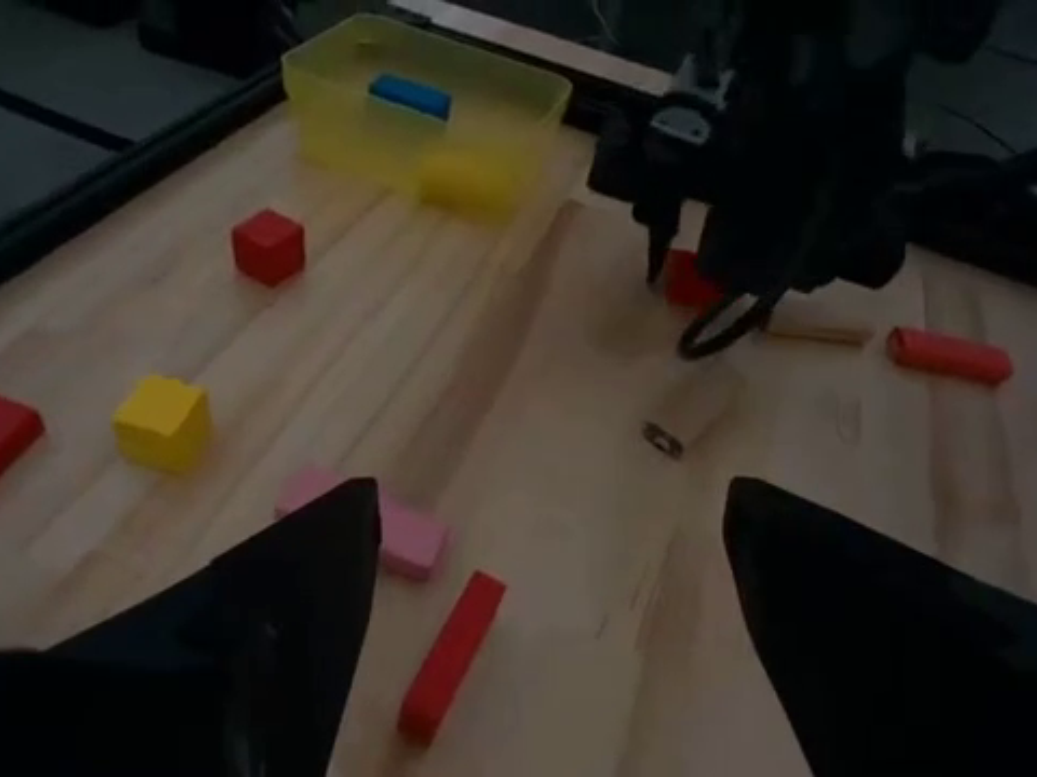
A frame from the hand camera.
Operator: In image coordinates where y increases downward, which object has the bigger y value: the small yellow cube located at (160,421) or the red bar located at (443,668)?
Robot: The red bar
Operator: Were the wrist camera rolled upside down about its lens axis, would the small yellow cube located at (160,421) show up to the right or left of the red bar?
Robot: Right
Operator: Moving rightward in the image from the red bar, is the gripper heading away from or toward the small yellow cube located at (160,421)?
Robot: Away from
